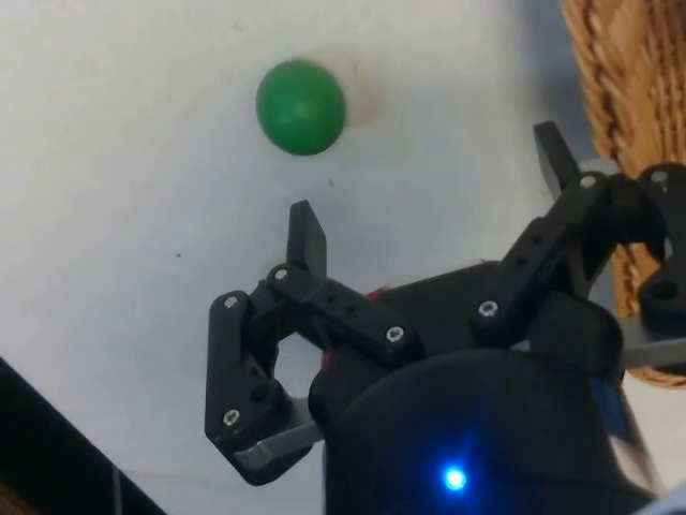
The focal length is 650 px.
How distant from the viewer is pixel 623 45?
25.7cm

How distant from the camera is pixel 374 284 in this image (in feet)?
1.358

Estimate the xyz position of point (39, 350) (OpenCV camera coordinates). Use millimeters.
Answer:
(-224, 59, 481)

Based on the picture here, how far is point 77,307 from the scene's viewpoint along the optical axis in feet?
1.467

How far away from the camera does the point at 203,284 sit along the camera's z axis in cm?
42.5

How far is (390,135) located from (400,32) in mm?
54

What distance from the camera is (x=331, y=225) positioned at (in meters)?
0.384

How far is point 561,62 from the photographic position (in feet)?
1.017

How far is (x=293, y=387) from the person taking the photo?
0.489 meters

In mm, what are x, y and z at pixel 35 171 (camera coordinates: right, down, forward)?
(-175, -55, 373)

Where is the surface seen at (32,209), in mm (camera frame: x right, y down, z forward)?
(-186, -35, 392)

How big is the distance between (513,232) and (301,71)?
0.159 meters

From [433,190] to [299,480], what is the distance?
12.89 inches

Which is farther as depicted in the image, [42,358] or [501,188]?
[42,358]

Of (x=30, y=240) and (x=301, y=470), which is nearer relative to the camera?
(x=30, y=240)

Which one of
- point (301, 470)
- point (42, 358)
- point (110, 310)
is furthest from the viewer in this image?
point (301, 470)

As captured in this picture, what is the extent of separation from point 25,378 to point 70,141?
232 mm

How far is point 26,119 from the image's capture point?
35.1 centimetres

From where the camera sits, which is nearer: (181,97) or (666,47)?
(666,47)

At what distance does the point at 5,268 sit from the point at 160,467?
23.8 centimetres

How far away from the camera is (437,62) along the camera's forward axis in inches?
12.36

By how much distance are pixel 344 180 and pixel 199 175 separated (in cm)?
8.1

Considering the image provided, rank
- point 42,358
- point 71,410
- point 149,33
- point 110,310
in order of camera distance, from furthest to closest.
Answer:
point 71,410, point 42,358, point 110,310, point 149,33
